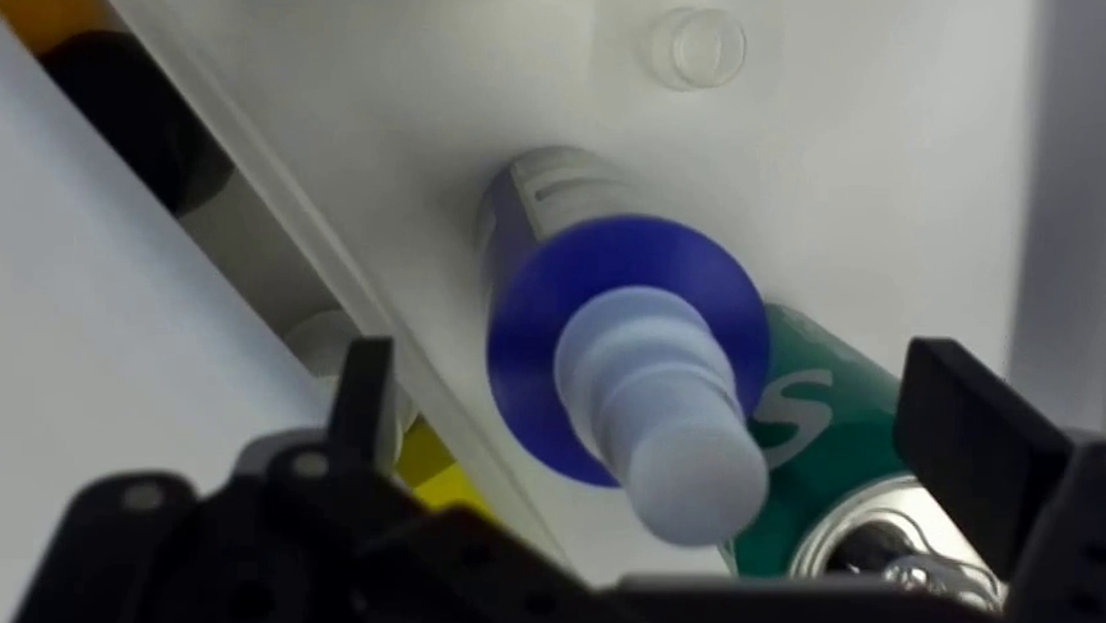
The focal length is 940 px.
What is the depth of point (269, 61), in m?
0.28
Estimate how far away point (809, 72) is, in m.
0.29
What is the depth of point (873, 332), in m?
0.31
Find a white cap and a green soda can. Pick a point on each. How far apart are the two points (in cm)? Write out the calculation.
White cap: at (641, 363), depth ≈ 13.5 cm
Green soda can: at (850, 520), depth ≈ 19.5 cm
Gap in the image plane ≈ 6.7 cm
Depth gap = 19.5 - 13.5 = 6.0 cm
Distance = √(gap in the image plane² + depth gap²) = √(6.7² + 6.0²) = 9.0 cm
